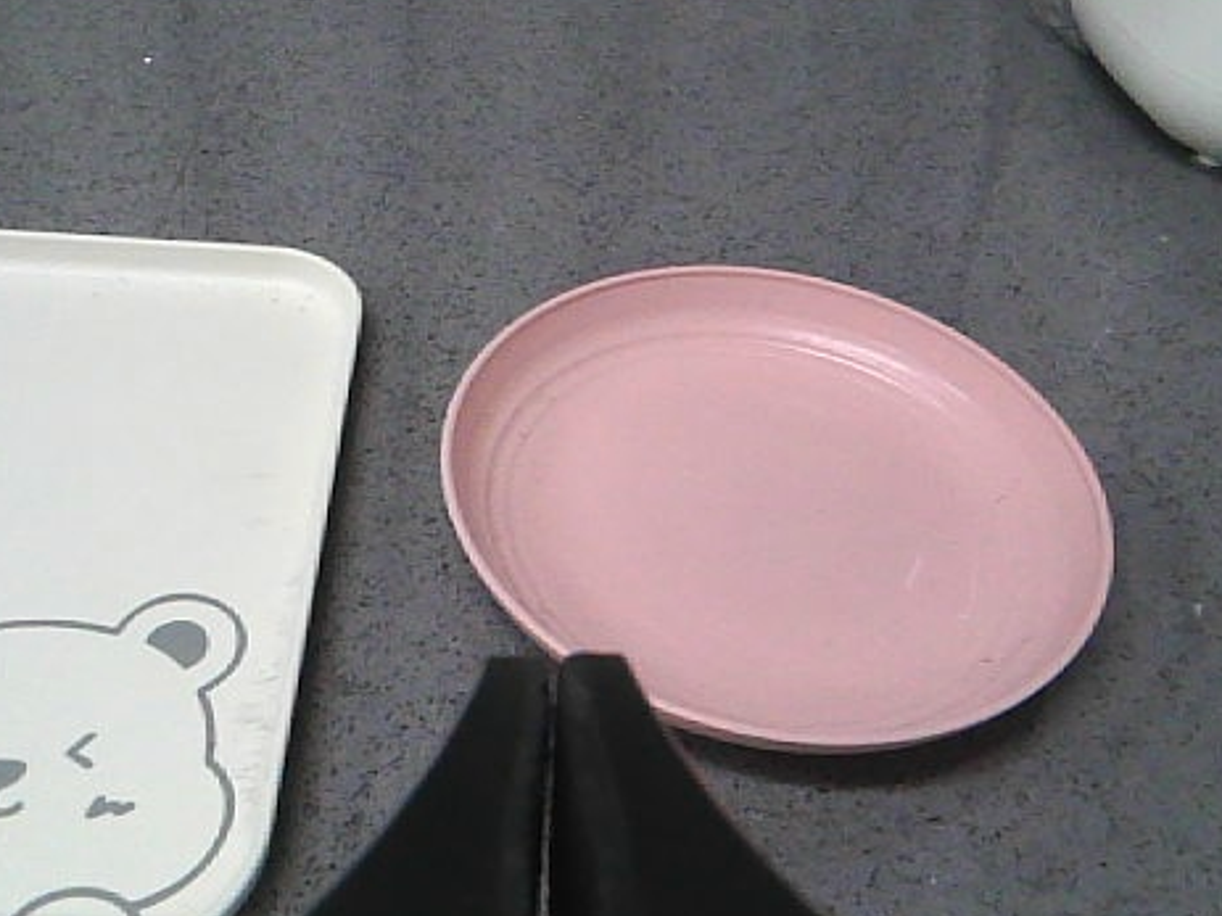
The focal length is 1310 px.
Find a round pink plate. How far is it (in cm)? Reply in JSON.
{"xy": [753, 481], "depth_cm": 42.0}
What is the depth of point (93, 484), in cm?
40.1
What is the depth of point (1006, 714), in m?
0.37
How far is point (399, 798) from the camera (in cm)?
33.4
